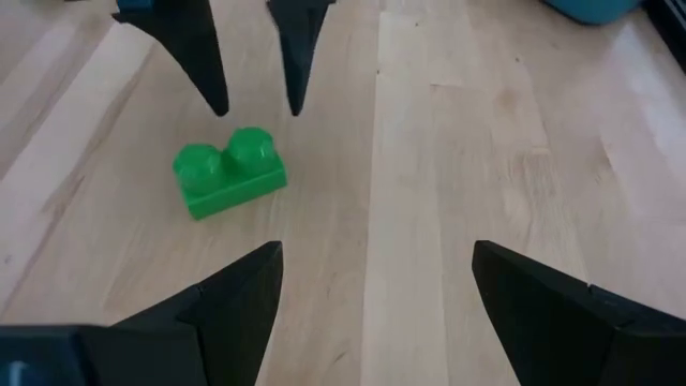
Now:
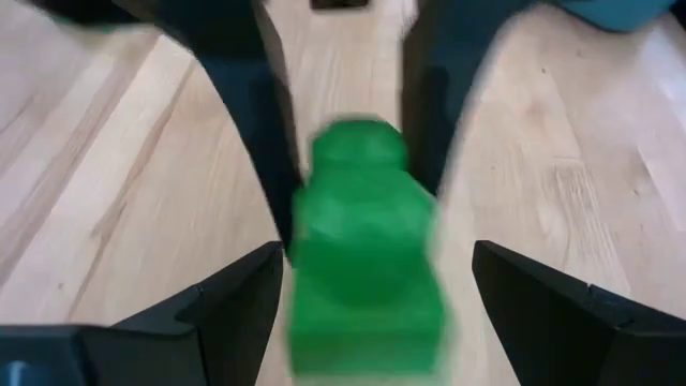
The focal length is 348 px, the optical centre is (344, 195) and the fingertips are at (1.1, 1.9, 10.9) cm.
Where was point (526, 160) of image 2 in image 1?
[495, 146]
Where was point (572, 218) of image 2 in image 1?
[536, 202]
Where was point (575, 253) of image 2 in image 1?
[535, 236]
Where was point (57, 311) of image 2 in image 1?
[3, 287]
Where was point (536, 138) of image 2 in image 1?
[507, 126]
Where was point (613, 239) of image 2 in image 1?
[573, 224]
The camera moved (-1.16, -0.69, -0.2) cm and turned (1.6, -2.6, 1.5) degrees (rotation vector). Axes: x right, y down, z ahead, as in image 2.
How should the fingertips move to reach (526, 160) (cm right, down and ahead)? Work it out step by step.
In image 1: (495, 146)
Lens distortion: small
Corrected for the turn = (495, 146) rotated by (-1.6, 2.6, -1.5) degrees = (512, 151)
Shift in x = 512 - 526 = -14 px
Pixels from centre = 512 - 344 = 168 px
Depth = (focal length * move right - pixels from centre * move ahead) / shift = (348 * (-1.16) - 168 * (-0.2)) / (-14) = (-403.68 - (-33.6)) / (-14) = -370.08 / (-14) = 26.4 cm
Right of the camera: about 14.0 cm
Down from the camera: about -2.7 cm
From the fingertips = (right, down, depth) - fingertips = (14.0, -2.7, 26.4) - (1.1, 1.9, 10.9) = (12.9, -4.6, 15.5) cm
Would the fingertips close on that exact spot? no
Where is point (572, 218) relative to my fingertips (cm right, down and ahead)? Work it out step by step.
In image 1: (536, 202)
Lens distortion: small, but the shift is too small to rely on once the turn is undone
Estimated depth: about 23.6 cm
Right of the camera: about 15.7 cm
Down from the camera: about 1.6 cm
From the fingertips = (right, down, depth) - fingertips = (15.7, 1.6, 23.6) - (1.1, 1.9, 10.9) = (14.6, -0.3, 12.7) cm
Would the fingertips close on that exact spot? no
